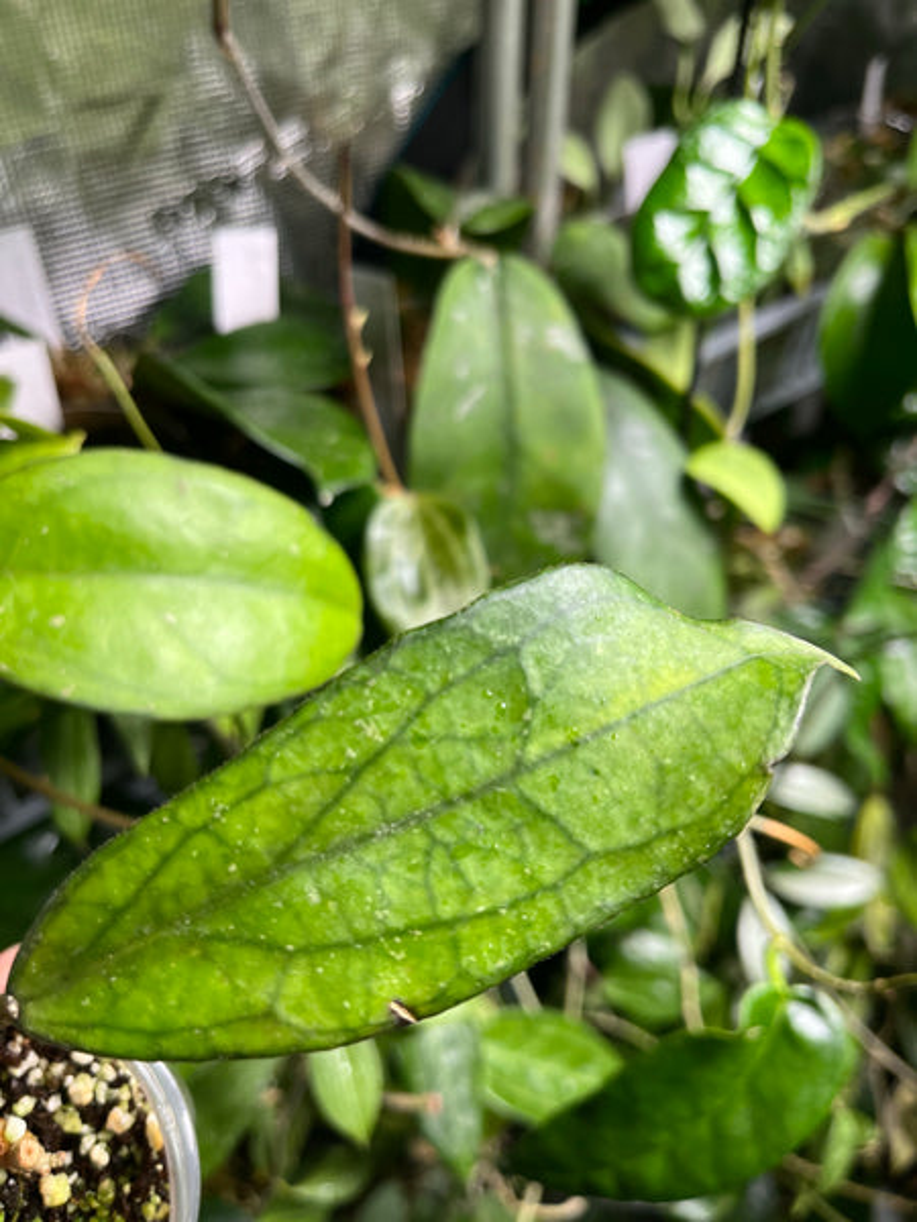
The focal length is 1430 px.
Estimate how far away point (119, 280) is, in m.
0.438
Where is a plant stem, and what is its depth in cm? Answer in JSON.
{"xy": [355, 341], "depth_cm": 39.9}
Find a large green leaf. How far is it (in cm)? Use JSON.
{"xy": [422, 823], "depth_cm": 25.0}
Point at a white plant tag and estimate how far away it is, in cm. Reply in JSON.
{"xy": [245, 275], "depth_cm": 40.5}
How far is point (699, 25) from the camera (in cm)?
48.2
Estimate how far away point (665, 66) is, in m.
0.505
